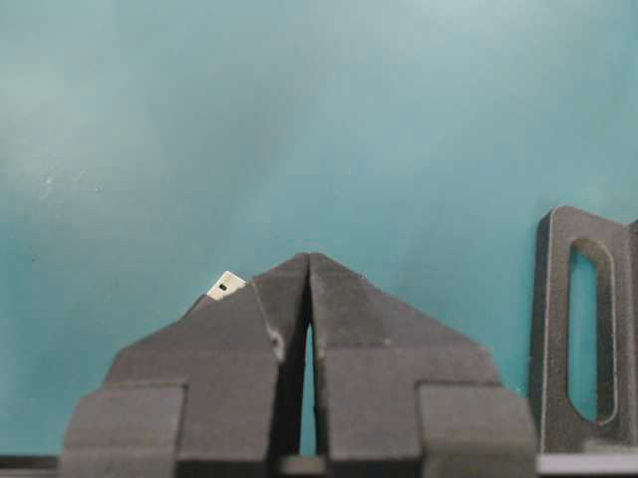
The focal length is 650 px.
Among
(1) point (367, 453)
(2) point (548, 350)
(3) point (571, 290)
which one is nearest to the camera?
(1) point (367, 453)

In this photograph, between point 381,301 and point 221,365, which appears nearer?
point 221,365

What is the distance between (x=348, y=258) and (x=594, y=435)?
97mm

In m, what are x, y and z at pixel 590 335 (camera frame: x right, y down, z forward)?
(0.098, 0.031, 0.230)

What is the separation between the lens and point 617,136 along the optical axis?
29.7cm

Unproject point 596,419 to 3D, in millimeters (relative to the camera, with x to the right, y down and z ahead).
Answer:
(91, 56, 209)

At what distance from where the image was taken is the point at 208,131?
24.4cm

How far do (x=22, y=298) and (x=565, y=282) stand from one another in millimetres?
183

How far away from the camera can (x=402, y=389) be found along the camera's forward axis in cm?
7.9

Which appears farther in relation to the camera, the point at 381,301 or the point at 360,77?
the point at 360,77

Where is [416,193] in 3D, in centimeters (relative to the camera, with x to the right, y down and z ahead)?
(3.9, -2.1, 25.2)

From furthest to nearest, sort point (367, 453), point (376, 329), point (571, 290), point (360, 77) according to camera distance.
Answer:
point (360, 77)
point (571, 290)
point (376, 329)
point (367, 453)

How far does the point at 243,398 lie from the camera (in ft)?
0.282

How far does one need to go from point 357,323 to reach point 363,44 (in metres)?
0.216

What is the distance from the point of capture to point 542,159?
0.278 m

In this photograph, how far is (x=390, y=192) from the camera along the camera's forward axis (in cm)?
24.9

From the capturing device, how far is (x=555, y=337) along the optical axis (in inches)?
8.68

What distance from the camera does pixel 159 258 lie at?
0.696 feet

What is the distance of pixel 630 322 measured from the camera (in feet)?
0.686

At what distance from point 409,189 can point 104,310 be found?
12.2 cm

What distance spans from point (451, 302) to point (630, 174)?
0.119m

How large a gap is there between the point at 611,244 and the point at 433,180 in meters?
0.070

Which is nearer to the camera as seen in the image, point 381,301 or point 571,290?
point 381,301
